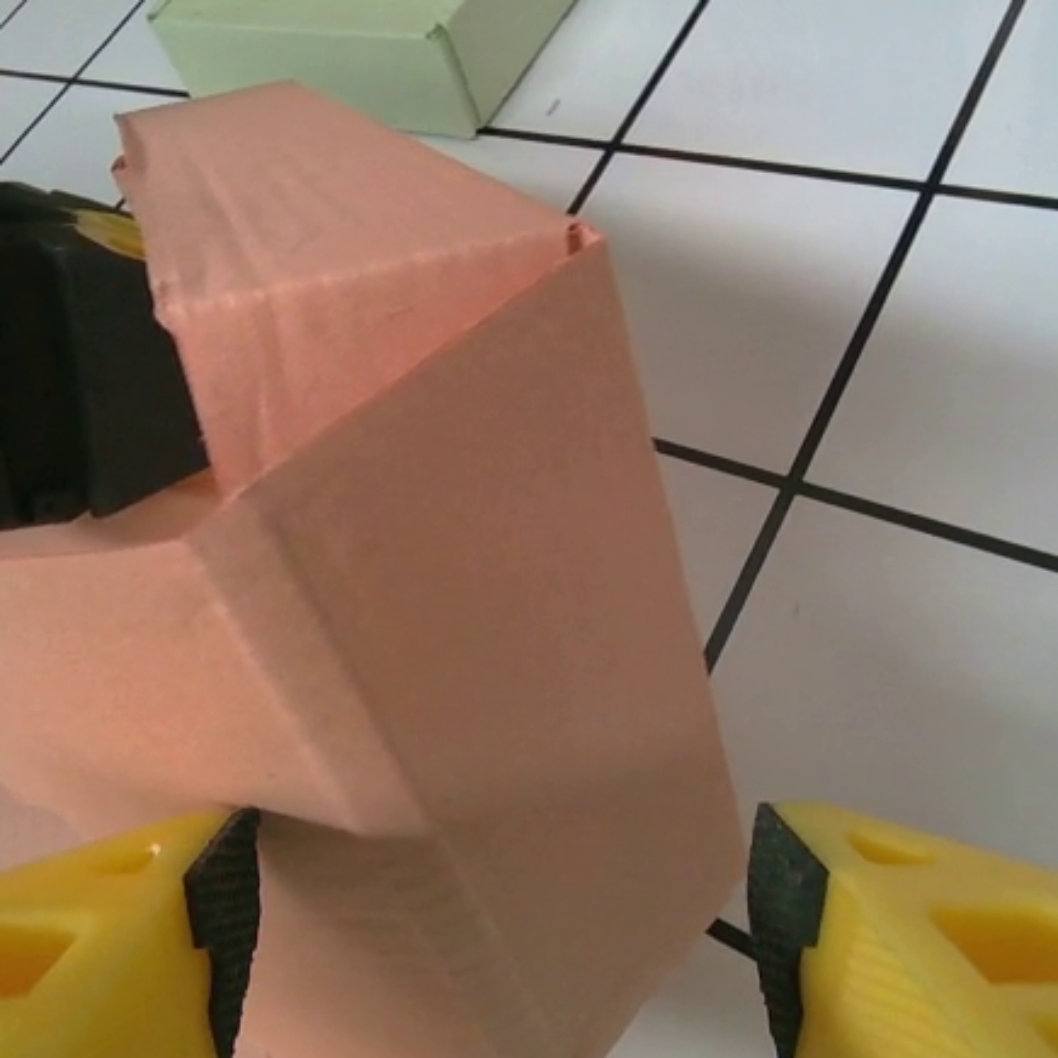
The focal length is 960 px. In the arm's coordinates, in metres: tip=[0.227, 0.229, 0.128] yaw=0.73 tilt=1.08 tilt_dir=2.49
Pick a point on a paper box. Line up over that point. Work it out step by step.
Paper box: at (401, 634)
Where the gripper would land: (520, 872)
Offset right in the picture ≈ -0.001 m
Offset up in the picture ≈ 0.014 m
Picture right, in the arm's axes = (cos(yaw), sin(yaw)) = (cos(0.73), sin(0.73)) = (0.745, 0.667)
Picture up, in the arm's axes = (-sin(yaw), cos(yaw)) = (-0.667, 0.745)
Move = offset right · picture right + offset up · picture up = -0.001 · (0.745, 0.667) + 0.014 · (-0.667, 0.745) = (-0.010, 0.010) m
Goal = tip + move = (0.227, 0.229) + (-0.010, 0.010) = (0.217, 0.239) m
Distance to move = √((-0.010)² + 0.010²) = 0.014 m
Lined up to begin with (within 0.02 m)? 0.014 < 0.02, so yes
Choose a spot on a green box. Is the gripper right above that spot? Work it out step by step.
Green box: at (413, 15)
Where the gripper would land: (520, 872)
Offset right in the picture ≈ -0.047 m
Offset up in the picture ≈ 0.285 m
Picture right, in the arm's axes = (cos(yaw), sin(yaw)) = (cos(0.73), sin(0.73)) = (0.745, 0.667)
Picture up, in the arm's axes = (-sin(yaw), cos(yaw)) = (-0.667, 0.745)
Move = offset right · picture right + offset up · picture up = -0.047 · (0.745, 0.667) + 0.285 · (-0.667, 0.745) = (-0.225, 0.181) m
Goal = tip + move = (0.227, 0.229) + (-0.225, 0.181) = (0.002, 0.410) m
Distance to move = √((-0.225)² + 0.181²) = 0.289 m
Lined up (within 0.02 m)? 0.289 ≥ 0.02, so no
